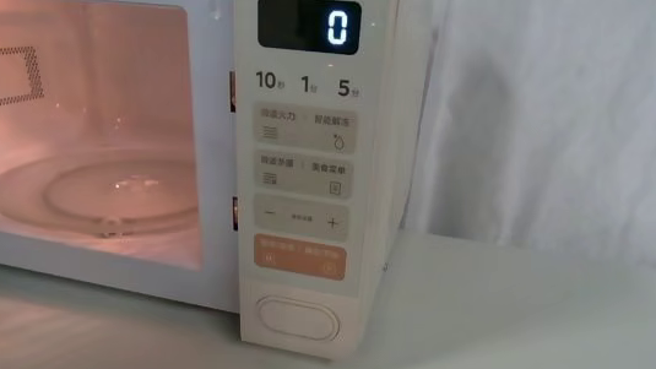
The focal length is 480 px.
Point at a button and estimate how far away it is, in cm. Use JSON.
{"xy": [289, 316], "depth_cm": 32.1}
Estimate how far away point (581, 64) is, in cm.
52.2
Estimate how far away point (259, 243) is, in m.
0.30
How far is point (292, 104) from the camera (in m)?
0.26
